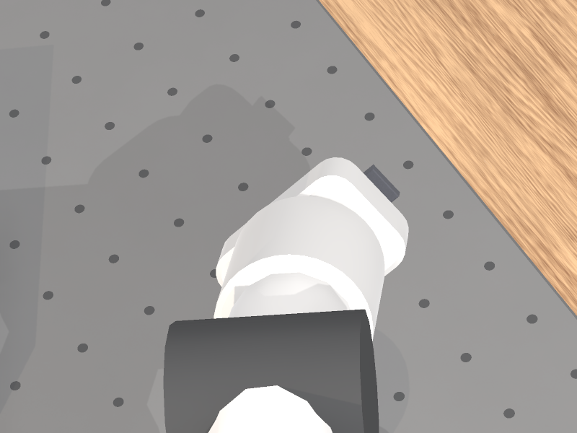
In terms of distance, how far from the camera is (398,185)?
1.416 m

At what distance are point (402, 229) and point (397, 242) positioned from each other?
0.012 meters

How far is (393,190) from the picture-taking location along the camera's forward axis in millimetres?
1234

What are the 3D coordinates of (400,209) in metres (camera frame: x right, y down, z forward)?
(0.060, -0.004, 1.407)

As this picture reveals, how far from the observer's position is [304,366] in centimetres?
105.8

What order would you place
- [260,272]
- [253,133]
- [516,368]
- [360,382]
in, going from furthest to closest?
[253,133], [516,368], [260,272], [360,382]

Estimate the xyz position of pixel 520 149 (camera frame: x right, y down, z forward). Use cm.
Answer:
(19.5, -5.7, 220.2)

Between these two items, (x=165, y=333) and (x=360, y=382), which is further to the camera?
(x=165, y=333)

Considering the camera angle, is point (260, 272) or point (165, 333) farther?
point (165, 333)

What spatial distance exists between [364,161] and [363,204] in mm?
222

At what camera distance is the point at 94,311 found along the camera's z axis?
54.94 inches

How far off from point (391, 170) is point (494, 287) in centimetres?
9.6

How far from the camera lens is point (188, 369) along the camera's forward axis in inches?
41.91

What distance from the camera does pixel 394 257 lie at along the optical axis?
121.6 cm

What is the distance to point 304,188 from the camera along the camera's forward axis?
1.213 meters

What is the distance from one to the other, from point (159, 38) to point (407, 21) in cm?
82.3

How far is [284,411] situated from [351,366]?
34mm

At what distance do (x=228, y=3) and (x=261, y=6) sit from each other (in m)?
0.020

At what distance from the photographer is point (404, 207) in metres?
1.407

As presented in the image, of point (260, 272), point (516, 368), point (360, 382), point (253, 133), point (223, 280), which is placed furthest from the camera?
point (253, 133)

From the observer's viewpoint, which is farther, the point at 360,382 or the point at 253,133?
the point at 253,133

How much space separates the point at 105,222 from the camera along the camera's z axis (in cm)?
142.8

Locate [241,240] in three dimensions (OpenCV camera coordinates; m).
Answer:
(-0.022, 0.011, 1.195)
